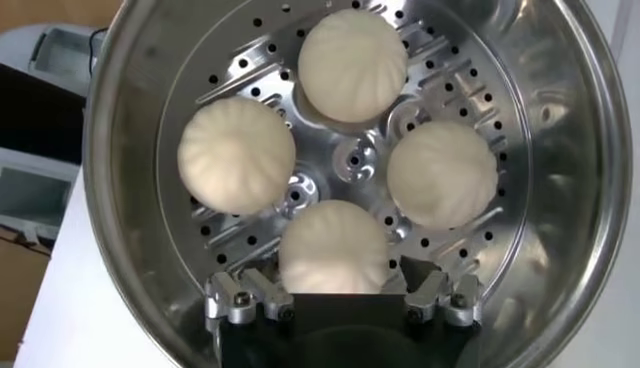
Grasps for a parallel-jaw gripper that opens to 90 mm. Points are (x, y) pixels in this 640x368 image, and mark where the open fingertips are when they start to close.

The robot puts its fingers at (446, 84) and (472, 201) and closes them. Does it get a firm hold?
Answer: No

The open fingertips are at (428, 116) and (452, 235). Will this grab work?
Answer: Yes

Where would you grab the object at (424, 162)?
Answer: [[422, 114], [450, 238]]

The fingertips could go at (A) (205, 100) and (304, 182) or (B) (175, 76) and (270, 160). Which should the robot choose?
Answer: A

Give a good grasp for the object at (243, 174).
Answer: [[198, 211], [282, 106]]

